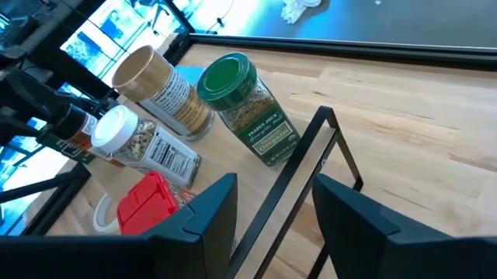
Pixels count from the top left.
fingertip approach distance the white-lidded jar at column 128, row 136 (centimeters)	11
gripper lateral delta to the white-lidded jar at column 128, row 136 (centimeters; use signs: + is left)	+12
